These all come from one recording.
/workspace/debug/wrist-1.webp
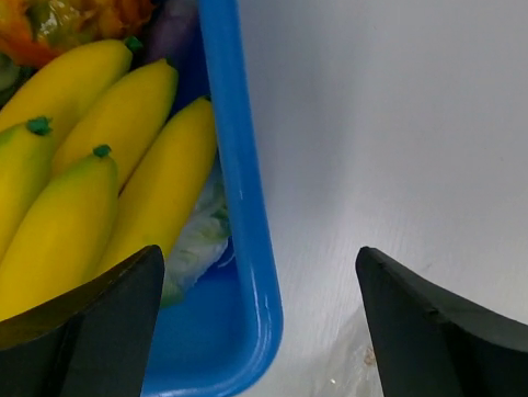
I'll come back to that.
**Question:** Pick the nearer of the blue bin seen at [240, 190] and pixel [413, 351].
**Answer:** pixel [413, 351]

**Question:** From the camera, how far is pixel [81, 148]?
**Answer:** 20.0 cm

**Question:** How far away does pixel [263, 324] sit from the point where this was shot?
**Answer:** 20.2 cm

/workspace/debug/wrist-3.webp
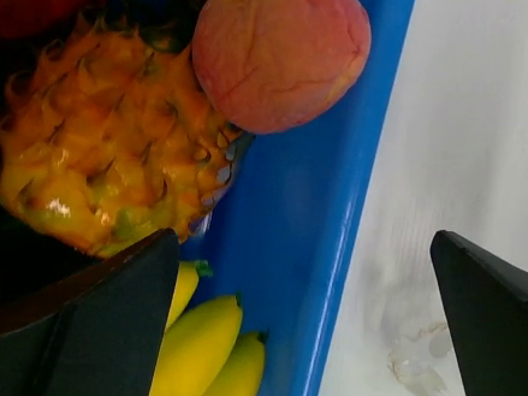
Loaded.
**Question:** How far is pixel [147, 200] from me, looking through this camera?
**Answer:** 19.0 cm

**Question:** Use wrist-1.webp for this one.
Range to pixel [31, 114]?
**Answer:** 20.1 cm

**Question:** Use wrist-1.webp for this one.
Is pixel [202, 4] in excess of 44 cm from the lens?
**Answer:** no

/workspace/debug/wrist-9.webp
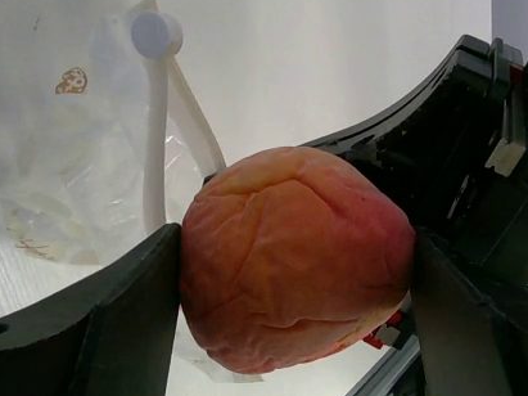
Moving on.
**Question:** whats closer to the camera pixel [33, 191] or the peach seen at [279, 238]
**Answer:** the peach seen at [279, 238]

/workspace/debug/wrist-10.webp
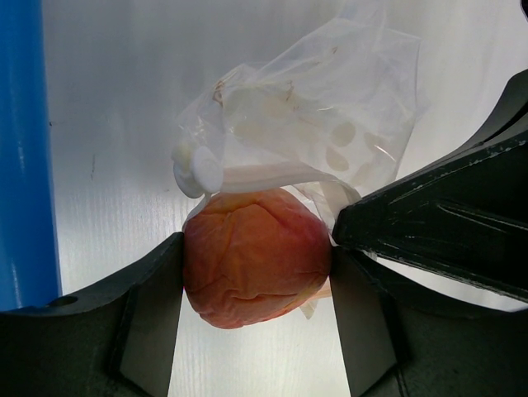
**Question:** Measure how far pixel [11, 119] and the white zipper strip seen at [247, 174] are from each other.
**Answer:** 8.0 cm

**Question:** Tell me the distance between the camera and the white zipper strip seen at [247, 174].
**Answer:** 13.5 cm

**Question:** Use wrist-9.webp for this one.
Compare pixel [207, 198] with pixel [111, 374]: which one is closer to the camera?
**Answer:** pixel [111, 374]

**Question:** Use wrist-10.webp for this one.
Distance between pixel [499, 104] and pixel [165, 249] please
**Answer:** 16.0 cm

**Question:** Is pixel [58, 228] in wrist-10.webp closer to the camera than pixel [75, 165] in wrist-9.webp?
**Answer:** yes

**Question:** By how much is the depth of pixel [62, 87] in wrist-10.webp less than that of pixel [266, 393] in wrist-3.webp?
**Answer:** 5.7 cm

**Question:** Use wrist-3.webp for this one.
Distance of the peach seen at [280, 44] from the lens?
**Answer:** 16.7 cm

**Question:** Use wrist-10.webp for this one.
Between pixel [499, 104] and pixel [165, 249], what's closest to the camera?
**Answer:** pixel [165, 249]

